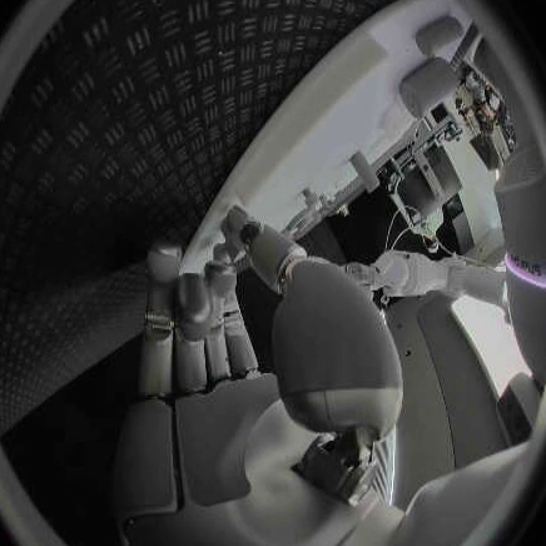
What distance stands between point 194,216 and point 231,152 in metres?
0.04

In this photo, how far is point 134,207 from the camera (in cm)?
5.8

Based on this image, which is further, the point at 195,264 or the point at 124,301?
the point at 195,264

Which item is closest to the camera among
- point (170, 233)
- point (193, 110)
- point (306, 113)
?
point (193, 110)

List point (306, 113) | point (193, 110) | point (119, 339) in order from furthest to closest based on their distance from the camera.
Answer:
point (119, 339), point (306, 113), point (193, 110)

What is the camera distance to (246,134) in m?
0.08

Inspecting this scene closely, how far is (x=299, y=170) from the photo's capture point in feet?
0.36

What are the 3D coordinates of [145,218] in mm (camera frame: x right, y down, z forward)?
(-64, -23, 69)

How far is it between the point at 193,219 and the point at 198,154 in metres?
0.04

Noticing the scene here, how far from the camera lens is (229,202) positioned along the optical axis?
0.11 meters

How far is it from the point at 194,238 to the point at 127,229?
0.198ft

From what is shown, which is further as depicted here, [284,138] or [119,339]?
[119,339]

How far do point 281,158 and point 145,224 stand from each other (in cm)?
7.7

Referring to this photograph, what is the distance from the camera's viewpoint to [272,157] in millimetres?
83

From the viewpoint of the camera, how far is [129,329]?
0.15 meters

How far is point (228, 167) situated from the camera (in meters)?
0.09

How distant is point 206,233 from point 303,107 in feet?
0.31

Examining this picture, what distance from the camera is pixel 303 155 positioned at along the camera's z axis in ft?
0.30

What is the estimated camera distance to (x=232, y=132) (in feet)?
0.23

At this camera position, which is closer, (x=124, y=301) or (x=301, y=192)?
(x=124, y=301)

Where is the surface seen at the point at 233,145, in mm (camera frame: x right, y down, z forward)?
(-20, -54, 77)

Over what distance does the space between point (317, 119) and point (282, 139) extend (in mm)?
20

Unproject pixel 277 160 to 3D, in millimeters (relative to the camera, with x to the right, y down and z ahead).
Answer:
(3, -48, 84)
